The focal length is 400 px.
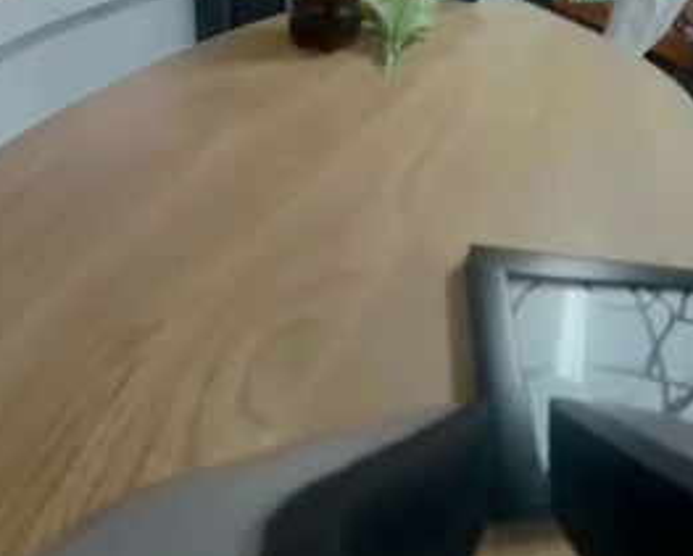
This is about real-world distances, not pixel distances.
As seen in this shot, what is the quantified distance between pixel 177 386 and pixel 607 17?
2648 mm

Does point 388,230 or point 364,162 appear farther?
point 364,162

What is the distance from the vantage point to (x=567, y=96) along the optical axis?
0.996 ft

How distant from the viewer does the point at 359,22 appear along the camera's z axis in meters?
0.28

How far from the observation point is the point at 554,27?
0.47 meters

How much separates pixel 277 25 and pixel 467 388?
32.6cm

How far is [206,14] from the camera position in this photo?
2.762 feet

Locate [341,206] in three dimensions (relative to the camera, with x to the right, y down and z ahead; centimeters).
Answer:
(-0.3, -3.3, 18.9)

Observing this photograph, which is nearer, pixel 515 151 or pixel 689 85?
pixel 515 151

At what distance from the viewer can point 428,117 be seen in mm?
246

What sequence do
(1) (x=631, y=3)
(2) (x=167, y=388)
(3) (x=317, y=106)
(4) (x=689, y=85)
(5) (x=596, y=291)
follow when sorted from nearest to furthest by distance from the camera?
1. (2) (x=167, y=388)
2. (5) (x=596, y=291)
3. (3) (x=317, y=106)
4. (1) (x=631, y=3)
5. (4) (x=689, y=85)

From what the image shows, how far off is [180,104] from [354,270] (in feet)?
0.49

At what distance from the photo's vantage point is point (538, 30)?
1.434 ft

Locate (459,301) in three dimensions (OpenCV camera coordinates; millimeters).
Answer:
(45, 11, 161)

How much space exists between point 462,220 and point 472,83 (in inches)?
6.69

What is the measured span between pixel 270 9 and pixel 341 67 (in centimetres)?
57.2

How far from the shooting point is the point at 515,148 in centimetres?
23.6

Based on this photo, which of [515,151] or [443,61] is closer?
[515,151]

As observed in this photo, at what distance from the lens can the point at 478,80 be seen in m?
0.29

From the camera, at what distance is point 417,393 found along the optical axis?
5.42 inches

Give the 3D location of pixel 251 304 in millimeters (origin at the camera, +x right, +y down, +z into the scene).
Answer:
(-35, 10, 155)

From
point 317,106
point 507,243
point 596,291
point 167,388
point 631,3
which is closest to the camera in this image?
point 167,388

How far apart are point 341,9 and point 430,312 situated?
0.24 m
